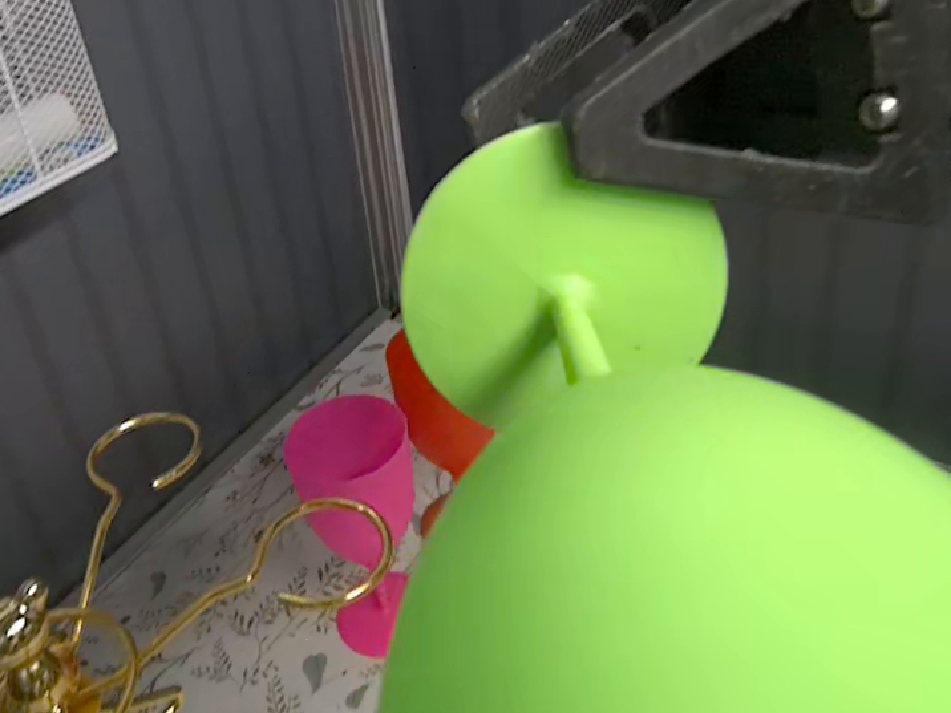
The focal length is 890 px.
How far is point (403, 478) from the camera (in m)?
0.580
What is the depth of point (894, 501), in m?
0.079
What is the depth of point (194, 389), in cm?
84.6
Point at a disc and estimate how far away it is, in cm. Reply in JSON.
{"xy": [523, 231], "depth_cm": 19.9}
